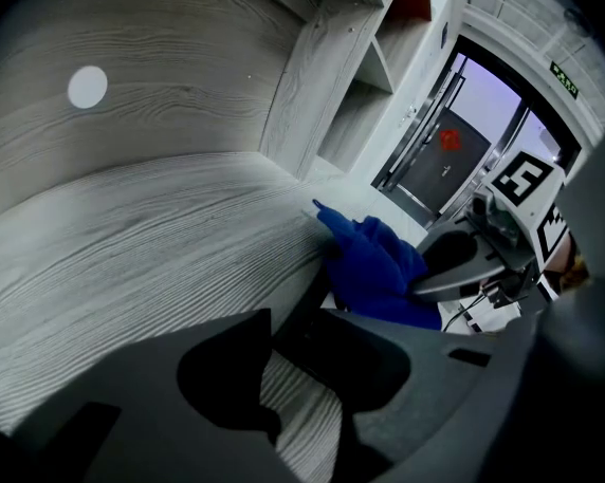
### Could you estimate how far point (x=287, y=200) is from the camera?
(a) 33.6 inches
(b) 8.8 inches
(c) 17.2 inches
b

### If I'm looking through this camera, how far away is point (x=307, y=114)?
(a) 2.9 inches
(b) 8.8 inches
(c) 15.3 inches
(d) 5.0 inches
b

### Along the viewing direction, how far away is point (x=232, y=247)?
(a) 10.8 inches
(b) 5.3 inches
b

### How far is point (x=206, y=233) from point (x=307, y=114)?
(a) 20.7 inches
(b) 9.6 inches
b

### How far does point (x=268, y=373) lie from the point of view of this shot?
(a) 1.0 inches
(b) 1.8 inches
(c) 0.5 inches
(d) 3.3 inches
d

